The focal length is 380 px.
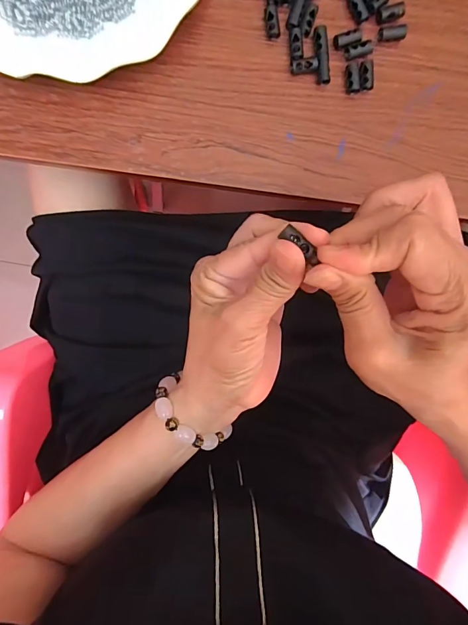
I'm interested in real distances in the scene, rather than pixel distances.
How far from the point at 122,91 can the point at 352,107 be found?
0.543 feet

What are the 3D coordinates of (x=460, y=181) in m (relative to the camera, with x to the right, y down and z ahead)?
(0.174, -0.100, 0.294)

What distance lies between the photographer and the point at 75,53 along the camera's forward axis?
24.8 centimetres

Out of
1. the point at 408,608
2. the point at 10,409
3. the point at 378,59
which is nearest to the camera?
the point at 408,608

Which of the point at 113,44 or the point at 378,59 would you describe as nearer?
the point at 113,44

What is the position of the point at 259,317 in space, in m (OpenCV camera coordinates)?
(0.013, 0.003, 0.202)

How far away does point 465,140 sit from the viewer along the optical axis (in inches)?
11.51

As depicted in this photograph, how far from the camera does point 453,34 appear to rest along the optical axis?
0.282m

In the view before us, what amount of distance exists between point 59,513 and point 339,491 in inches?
9.54

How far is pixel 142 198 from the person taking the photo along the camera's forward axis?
74.9 centimetres

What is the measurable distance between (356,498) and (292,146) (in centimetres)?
33.4

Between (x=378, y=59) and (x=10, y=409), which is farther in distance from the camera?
(x=10, y=409)

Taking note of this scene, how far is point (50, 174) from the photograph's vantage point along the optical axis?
0.337m

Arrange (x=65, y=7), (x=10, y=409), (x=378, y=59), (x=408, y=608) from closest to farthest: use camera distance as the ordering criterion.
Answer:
(x=408, y=608), (x=65, y=7), (x=378, y=59), (x=10, y=409)

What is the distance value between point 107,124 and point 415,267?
22.7 centimetres

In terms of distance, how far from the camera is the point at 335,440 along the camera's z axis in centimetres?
39.7

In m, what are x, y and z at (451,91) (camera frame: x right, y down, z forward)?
(0.163, -0.165, 0.286)

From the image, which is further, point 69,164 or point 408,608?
point 69,164

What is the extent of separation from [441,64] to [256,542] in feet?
1.151

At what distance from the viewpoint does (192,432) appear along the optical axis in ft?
0.784

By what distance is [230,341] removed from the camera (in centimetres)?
20.0

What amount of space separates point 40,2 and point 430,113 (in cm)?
27.8

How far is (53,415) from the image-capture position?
388mm
